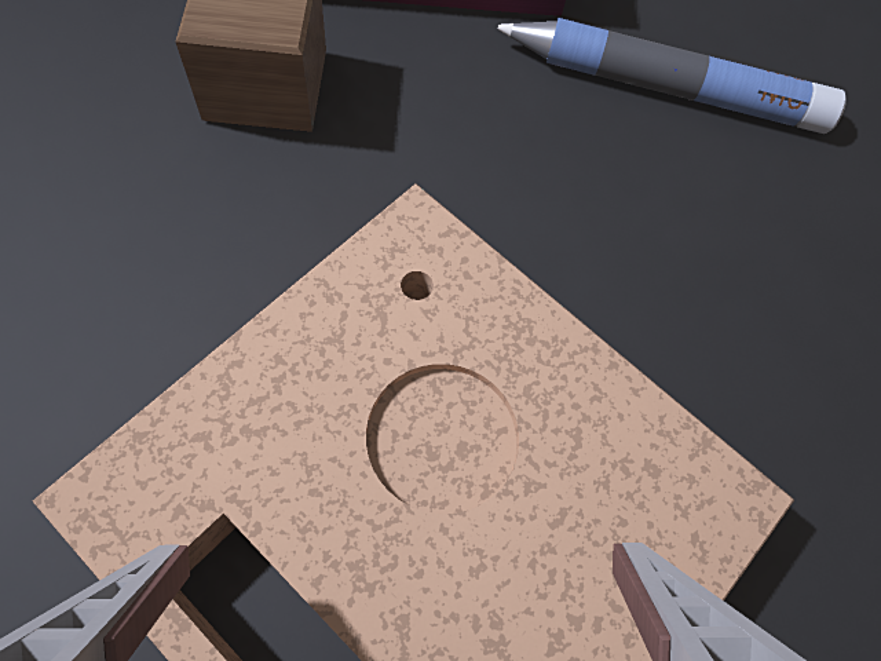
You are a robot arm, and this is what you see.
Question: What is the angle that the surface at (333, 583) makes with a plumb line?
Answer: 90°

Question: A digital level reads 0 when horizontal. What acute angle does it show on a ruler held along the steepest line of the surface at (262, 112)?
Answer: 90°

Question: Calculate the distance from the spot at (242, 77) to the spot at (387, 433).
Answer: 5 inches

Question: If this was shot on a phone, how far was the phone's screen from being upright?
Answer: 66°

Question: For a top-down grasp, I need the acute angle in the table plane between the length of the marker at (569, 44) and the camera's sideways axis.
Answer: 15°

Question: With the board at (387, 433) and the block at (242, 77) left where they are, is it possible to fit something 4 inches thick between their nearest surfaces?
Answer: nope

